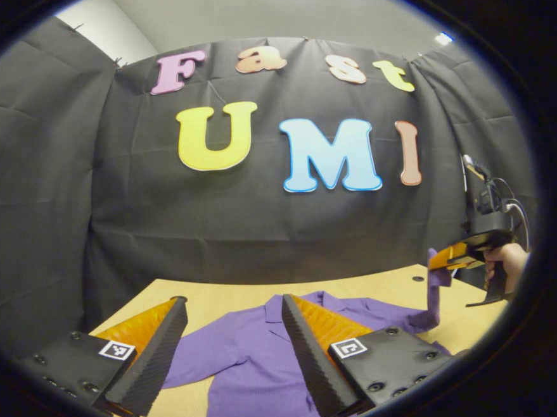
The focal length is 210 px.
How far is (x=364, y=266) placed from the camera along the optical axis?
0.815 metres

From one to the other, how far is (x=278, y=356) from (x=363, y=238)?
2.115ft

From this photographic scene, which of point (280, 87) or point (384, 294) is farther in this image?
point (280, 87)

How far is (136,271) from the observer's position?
30.22 inches

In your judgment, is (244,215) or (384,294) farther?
(244,215)

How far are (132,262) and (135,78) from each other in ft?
4.233

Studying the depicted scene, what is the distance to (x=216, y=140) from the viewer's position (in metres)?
0.806

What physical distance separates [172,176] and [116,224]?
1.381 ft

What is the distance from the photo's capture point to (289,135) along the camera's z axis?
31.15 inches

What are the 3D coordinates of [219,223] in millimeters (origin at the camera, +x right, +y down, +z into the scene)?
(-233, 70, 779)

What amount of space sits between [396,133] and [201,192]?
37.79 inches

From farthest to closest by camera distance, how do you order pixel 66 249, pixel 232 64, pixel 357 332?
pixel 232 64
pixel 66 249
pixel 357 332

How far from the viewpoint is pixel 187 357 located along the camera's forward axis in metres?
0.270

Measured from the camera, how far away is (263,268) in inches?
30.75

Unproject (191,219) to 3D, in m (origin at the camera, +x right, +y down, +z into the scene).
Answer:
(-0.357, 0.054, 0.776)

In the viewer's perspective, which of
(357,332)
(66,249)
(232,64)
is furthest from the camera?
(232,64)

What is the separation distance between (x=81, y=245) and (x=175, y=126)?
2.855 feet

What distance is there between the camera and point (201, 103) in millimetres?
815

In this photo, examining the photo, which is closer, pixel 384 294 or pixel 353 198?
pixel 384 294

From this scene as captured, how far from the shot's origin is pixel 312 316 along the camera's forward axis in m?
0.113

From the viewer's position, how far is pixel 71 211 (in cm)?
61.3

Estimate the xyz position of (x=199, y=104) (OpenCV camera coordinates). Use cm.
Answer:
(-35.4, -58.7, 81.4)

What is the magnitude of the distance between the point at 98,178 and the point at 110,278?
0.652m
